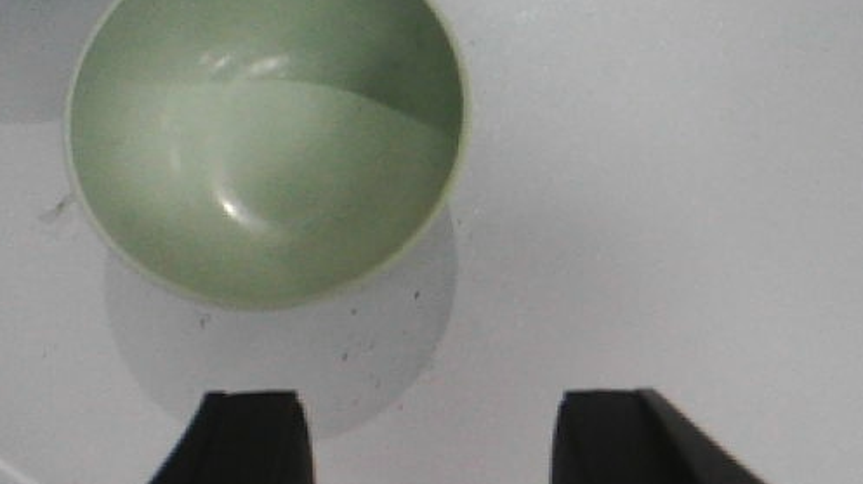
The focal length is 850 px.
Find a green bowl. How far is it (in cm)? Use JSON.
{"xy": [268, 111], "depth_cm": 33.3}
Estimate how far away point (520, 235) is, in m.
0.330
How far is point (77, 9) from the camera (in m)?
0.359
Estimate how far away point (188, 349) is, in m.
0.327
